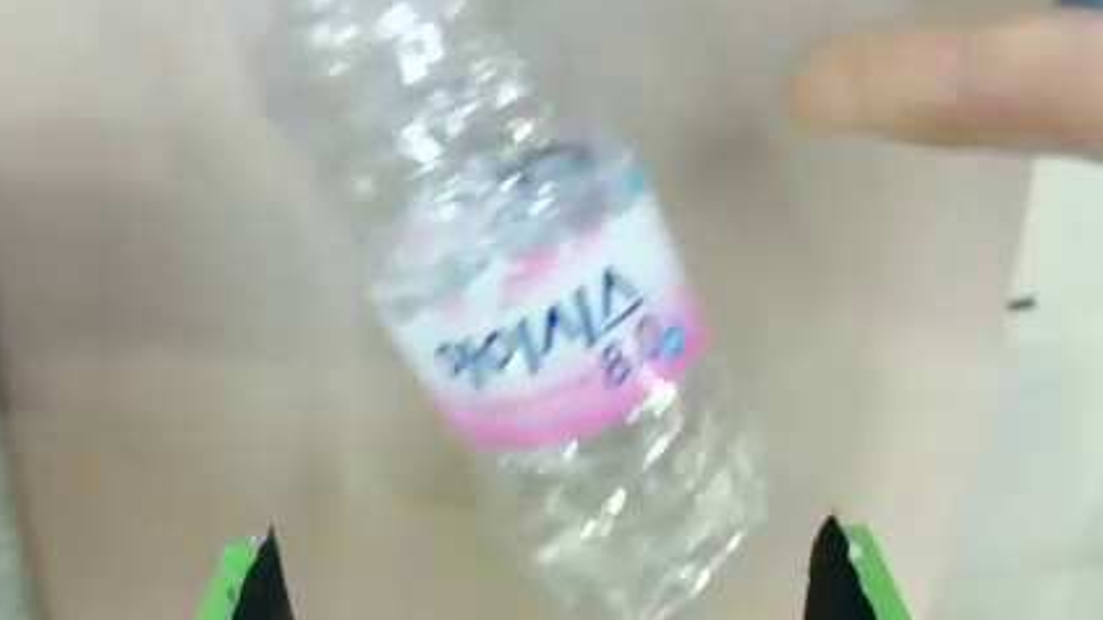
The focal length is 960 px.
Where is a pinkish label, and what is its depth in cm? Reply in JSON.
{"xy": [555, 349], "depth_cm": 14.2}
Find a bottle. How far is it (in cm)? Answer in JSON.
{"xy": [531, 291], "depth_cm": 14.0}
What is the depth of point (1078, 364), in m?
1.188
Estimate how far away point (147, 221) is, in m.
0.188
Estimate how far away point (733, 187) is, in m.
0.193
